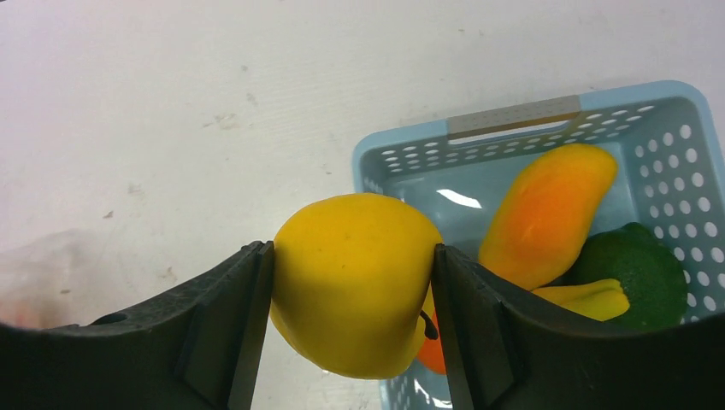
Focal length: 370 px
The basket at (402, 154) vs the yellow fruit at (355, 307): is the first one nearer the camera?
No.
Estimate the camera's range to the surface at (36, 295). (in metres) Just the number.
0.388
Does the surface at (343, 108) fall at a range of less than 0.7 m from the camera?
Yes.
